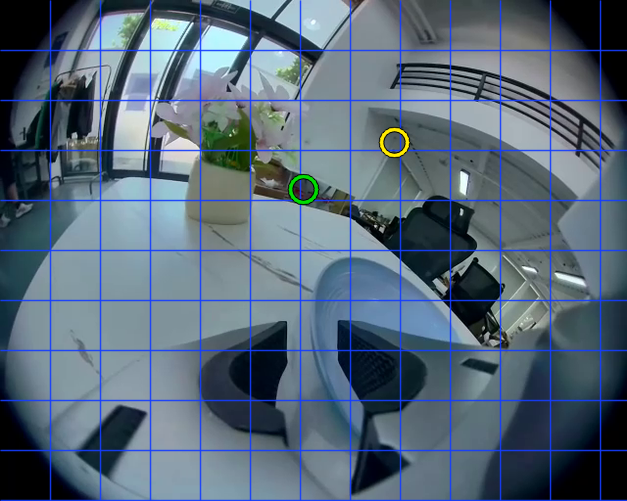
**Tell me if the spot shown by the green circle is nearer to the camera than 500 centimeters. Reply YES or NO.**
YES

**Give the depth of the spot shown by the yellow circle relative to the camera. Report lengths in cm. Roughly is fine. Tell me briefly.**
I'd say 267 centimeters.

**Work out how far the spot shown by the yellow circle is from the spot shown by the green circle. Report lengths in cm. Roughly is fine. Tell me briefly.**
About 256 centimeters.

